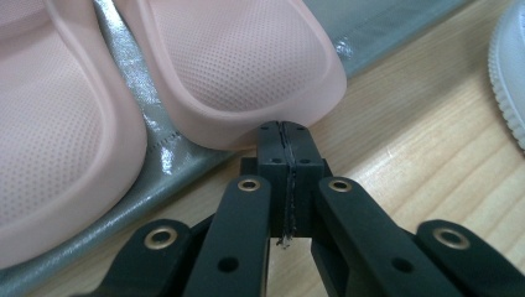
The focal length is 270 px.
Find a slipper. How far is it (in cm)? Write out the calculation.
Pixel: (245, 66)
Edges: (151, 74), (344, 74)
Size in pixels = 344 - 151 = 193 px
Actual size ≈ 9.3 cm
Distance from the camera = focal length × actual size / size in pixels = 270 × 9.3 / 193 = 13.0 cm
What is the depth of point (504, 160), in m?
0.131
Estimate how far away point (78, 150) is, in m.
0.109
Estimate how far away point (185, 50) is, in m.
0.132
